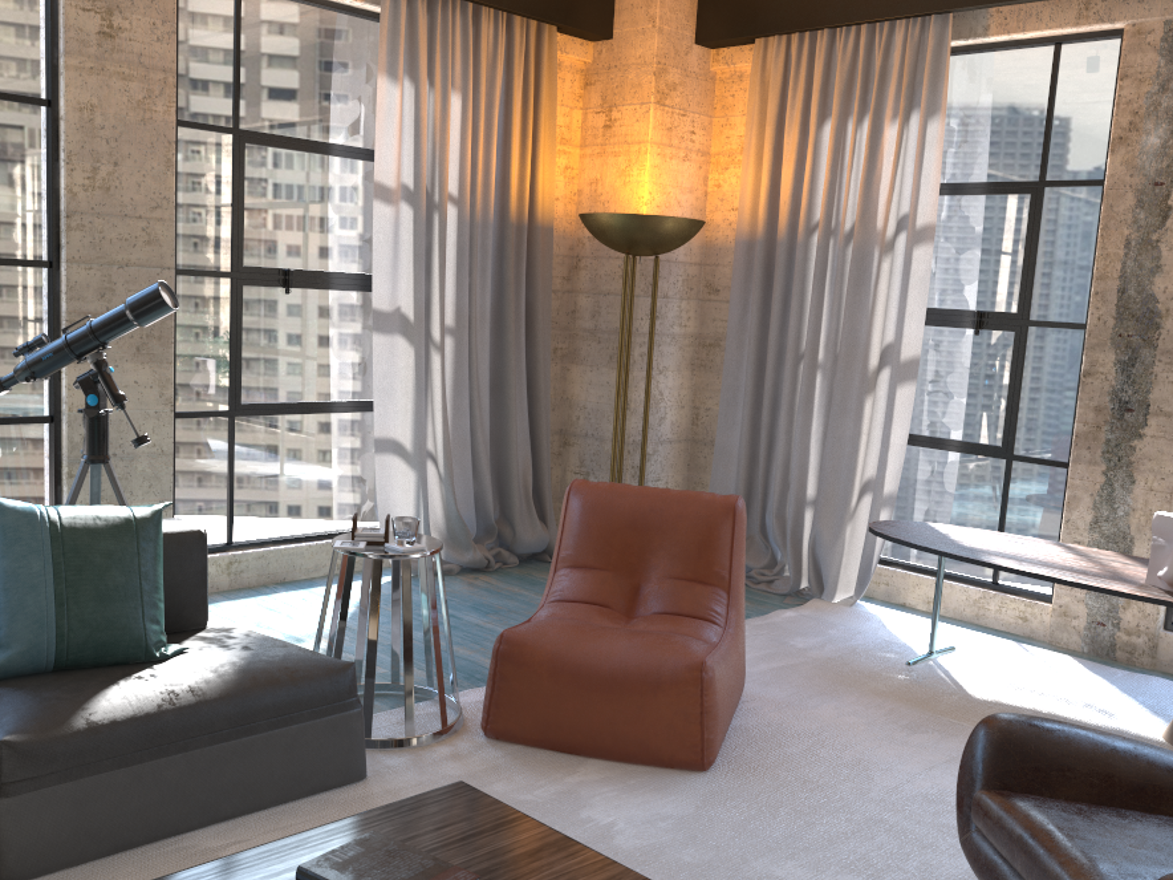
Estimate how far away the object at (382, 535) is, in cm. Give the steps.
Opposite edges: (341, 535), (428, 542)
Actual size ≈ 28.2 cm
Size in pixels = sqrt((428 - 341)^2 + (542 - 535)^2) = 87 px
Focal length ≈ 1180 px
Depth = focal length * actual size / size in pixels = 1180 * 28.2 / 87 = 382.5 cm
